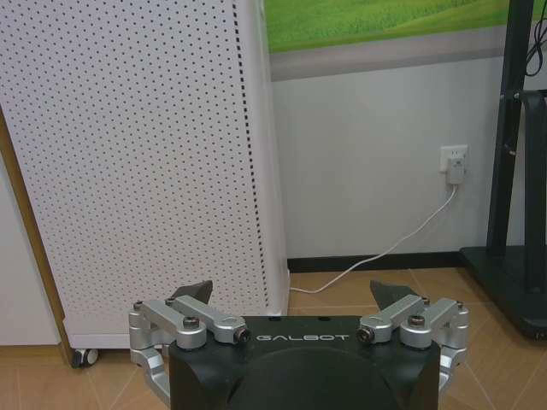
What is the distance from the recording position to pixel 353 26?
1.025 m

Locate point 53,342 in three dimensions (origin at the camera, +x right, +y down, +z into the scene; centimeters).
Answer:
(-57.2, 34.6, 86.6)

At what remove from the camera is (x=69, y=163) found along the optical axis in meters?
0.725

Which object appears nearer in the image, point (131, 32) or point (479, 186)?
point (131, 32)

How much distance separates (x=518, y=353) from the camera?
2.603ft

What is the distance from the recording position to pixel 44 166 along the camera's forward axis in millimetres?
733

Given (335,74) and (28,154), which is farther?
(335,74)

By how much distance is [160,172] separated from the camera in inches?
27.85

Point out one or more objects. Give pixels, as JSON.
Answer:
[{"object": "white cord", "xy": [385, 252]}]

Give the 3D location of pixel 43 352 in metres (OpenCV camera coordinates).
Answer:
(-0.646, 0.400, 0.935)

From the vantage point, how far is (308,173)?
3.852 ft

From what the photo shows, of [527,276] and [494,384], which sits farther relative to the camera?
[527,276]

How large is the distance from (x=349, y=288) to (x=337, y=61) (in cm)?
74.3

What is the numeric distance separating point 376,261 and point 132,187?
0.882 m

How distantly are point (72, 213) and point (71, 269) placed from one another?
144 mm

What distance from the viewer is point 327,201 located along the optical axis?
1.196 meters

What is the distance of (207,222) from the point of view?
729 millimetres

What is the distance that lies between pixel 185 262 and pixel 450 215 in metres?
0.910
